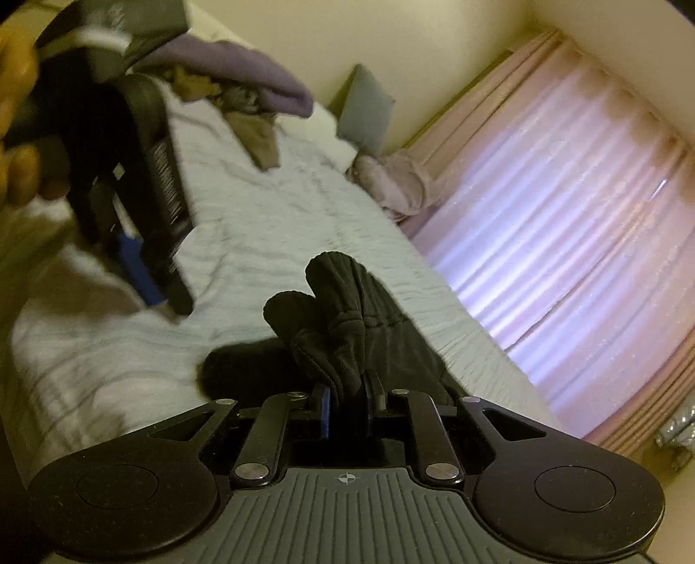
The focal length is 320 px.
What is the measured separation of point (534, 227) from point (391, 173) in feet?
2.678

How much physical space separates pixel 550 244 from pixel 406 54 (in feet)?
4.134

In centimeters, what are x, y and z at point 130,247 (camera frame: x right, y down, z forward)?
(-12.6, -3.0, 15.4)

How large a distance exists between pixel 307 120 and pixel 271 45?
0.373 meters

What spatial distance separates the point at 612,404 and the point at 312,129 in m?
1.950

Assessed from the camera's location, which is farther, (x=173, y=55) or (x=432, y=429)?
(x=173, y=55)

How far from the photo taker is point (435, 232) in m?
1.654

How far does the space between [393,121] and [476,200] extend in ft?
2.159

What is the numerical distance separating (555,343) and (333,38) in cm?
177.2

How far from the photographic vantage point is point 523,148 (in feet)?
4.822

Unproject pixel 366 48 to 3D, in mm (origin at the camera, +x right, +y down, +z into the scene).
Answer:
(87, -1192, 1191)

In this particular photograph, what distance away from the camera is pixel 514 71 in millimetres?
1497

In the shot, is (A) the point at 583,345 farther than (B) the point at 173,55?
Yes

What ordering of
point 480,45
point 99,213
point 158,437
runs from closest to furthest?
point 158,437, point 99,213, point 480,45

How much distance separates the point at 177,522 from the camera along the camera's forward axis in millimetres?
38

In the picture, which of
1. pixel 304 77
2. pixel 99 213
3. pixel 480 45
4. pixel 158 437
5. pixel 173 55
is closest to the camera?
pixel 158 437

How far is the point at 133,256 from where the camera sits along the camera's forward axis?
153mm

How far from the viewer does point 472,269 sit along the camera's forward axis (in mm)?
1563

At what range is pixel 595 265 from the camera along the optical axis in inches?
51.04

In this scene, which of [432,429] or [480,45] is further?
[480,45]

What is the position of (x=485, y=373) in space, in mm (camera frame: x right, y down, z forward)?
(299, 161, 641)

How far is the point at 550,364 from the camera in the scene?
1.355 m

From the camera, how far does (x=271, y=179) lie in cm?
52.2
